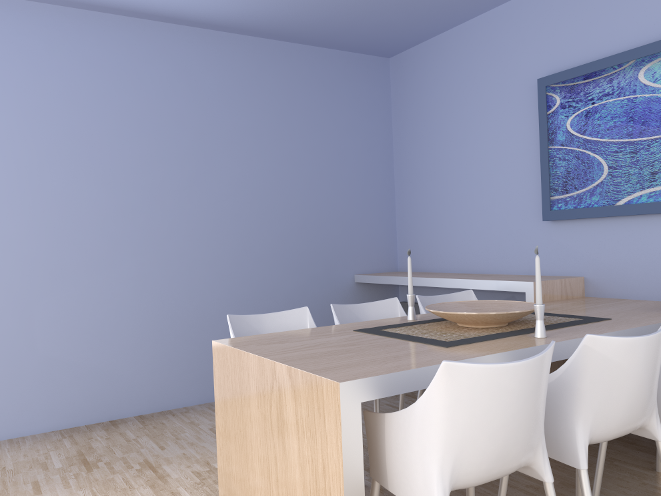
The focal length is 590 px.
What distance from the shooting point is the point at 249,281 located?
4428mm

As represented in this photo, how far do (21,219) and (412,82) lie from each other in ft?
10.2

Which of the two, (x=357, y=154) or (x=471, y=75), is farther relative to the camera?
(x=357, y=154)

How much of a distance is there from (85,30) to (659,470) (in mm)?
4102

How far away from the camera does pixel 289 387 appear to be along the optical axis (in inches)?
74.8

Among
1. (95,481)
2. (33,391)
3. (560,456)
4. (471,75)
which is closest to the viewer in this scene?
(560,456)

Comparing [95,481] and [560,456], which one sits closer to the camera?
[560,456]

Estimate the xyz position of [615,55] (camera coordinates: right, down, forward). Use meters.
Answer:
(1.59, -1.07, 3.32)

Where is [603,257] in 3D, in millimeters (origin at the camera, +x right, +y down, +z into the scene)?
(1613, 55, 3500)

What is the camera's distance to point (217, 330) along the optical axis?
4.29m

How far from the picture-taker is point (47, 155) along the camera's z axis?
12.2ft

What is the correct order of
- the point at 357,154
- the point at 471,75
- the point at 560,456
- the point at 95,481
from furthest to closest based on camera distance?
the point at 357,154
the point at 471,75
the point at 95,481
the point at 560,456

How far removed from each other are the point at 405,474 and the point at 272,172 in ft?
10.5

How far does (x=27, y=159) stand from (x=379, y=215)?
2.71 m

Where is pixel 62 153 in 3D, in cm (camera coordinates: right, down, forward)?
(-171, -60, 377)

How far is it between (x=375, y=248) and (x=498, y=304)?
2.31m

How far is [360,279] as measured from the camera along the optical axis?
4.85 m

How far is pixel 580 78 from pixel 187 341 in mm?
3067

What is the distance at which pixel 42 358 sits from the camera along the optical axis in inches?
145

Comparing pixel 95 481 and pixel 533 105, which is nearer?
pixel 95 481

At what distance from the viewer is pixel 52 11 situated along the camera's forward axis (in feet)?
12.3

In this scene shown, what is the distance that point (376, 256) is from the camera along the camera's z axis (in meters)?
5.05

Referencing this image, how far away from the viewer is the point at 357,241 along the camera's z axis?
16.2ft
